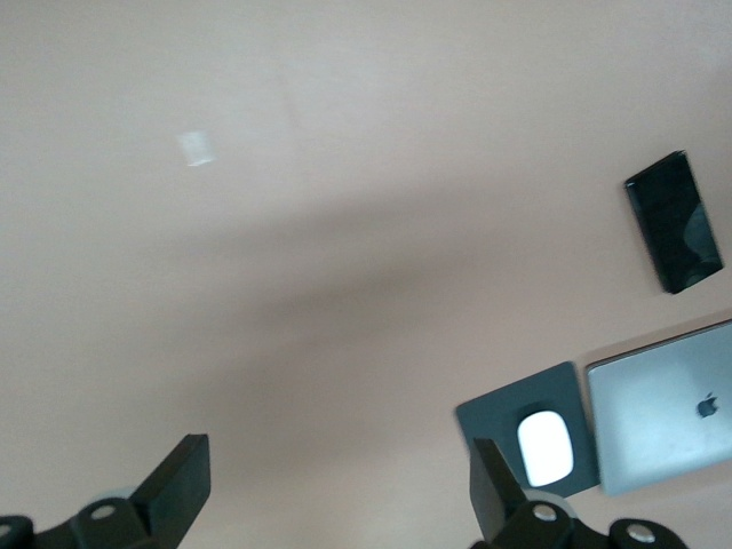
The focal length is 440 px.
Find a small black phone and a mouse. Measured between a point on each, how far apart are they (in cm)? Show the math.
Small black phone: pixel (667, 205), depth: about 50.0 cm
Mouse: pixel (544, 443), depth: about 56.1 cm
Offset in the image plane: about 31.5 cm
Depth offset = 56.1 - 50.0 = 6.1 cm
Distance = sqrt(offset in the image plane^2 + depth offset^2) = sqrt(31.5^2 + 6.1^2) = 32.1 cm
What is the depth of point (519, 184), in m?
0.48
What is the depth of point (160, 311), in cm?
46.5
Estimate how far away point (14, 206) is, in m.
0.42
